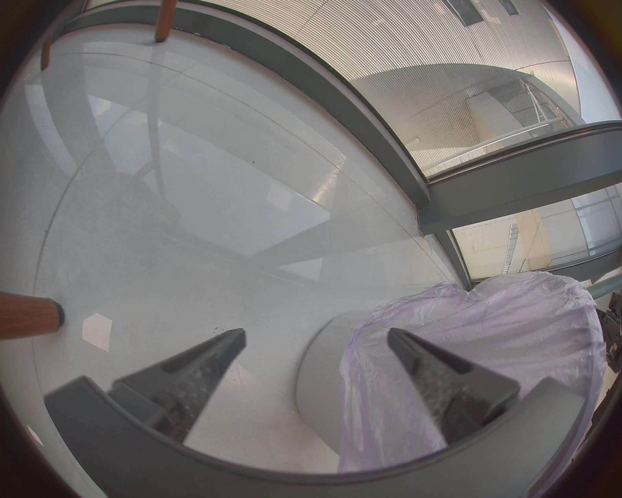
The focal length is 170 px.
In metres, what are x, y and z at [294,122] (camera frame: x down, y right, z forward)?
(-0.206, -0.027, 0.231)

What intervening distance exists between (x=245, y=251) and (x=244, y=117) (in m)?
0.18

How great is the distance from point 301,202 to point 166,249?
15.9 cm

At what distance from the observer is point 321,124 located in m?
0.27

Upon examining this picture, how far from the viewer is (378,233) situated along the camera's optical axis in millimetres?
316

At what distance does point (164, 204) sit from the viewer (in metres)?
0.12

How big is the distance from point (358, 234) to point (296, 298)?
0.15 m

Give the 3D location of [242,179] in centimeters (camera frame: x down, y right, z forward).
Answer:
(-7.7, -7.5, 16.9)

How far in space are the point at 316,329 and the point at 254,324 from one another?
78 mm

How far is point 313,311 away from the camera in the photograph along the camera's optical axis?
0.644ft

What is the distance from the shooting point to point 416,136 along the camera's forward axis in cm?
36.2

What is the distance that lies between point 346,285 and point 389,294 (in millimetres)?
130

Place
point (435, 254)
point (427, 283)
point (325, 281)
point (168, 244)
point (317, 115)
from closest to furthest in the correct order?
point (168, 244) < point (325, 281) < point (317, 115) < point (427, 283) < point (435, 254)

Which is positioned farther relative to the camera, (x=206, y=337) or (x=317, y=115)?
(x=317, y=115)

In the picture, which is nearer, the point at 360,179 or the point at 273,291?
the point at 273,291

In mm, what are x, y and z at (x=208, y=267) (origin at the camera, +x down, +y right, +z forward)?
(16, -92, 136)

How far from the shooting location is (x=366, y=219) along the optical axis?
0.973 ft

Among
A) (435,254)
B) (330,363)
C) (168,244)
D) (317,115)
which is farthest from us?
(435,254)

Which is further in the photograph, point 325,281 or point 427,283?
point 427,283

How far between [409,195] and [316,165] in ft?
1.21

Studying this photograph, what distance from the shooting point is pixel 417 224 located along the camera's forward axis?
47.5cm

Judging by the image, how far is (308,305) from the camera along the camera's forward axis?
193 mm

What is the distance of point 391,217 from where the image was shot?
36.5 centimetres
